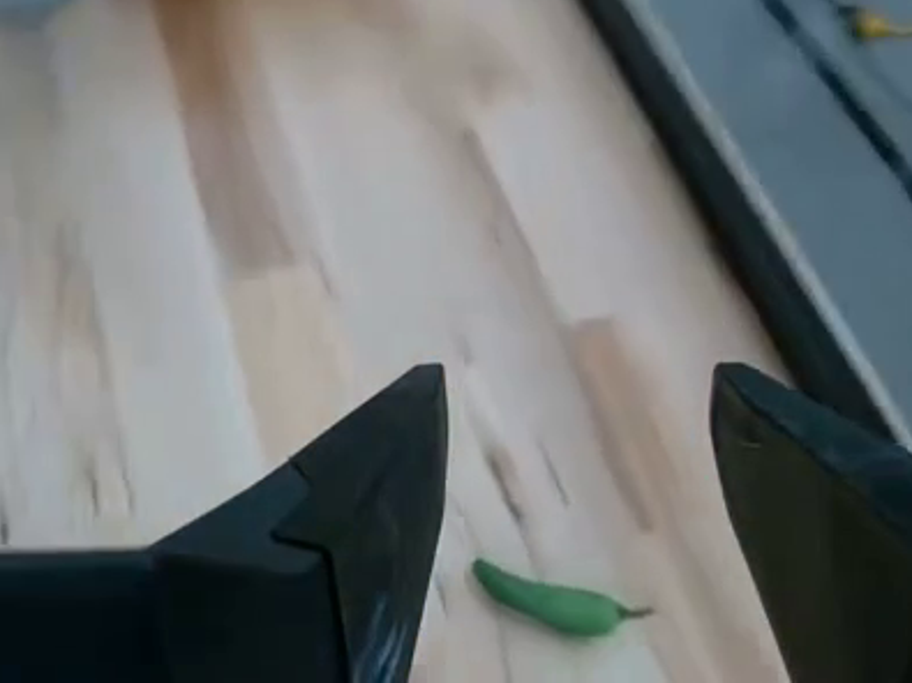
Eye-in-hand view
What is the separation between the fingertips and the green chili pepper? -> 0.176 m
